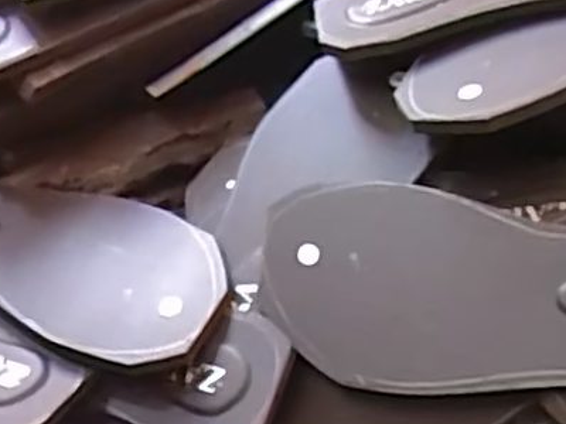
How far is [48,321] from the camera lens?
473mm

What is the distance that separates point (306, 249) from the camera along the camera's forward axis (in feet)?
1.527

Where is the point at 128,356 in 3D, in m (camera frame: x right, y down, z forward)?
(-0.076, 0.071, 0.446)

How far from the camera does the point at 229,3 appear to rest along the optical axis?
0.569 m

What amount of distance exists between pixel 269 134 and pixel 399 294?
14.8 centimetres

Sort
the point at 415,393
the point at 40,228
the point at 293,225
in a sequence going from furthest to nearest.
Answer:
the point at 40,228
the point at 293,225
the point at 415,393

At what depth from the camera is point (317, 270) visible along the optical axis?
1.523ft

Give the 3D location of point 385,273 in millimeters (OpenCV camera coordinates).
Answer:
(51, 31, 448)

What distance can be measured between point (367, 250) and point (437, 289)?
0.042 m

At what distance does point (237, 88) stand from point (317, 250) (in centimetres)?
15.5

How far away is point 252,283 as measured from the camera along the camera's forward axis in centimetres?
48.5

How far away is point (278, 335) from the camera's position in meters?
0.454

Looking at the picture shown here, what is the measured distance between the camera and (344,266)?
1.509ft

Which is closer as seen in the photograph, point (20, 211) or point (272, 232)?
point (272, 232)

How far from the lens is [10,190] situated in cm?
56.3

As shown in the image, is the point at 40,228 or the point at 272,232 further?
the point at 40,228

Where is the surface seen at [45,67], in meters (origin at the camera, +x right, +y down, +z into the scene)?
(-0.136, -0.083, 0.536)

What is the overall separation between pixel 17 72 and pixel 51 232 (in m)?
0.096

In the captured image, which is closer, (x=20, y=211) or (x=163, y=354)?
(x=163, y=354)

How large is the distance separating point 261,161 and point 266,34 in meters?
0.081

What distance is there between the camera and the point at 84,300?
482mm

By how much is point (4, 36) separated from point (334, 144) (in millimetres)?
204

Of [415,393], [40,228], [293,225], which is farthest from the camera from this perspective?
[40,228]
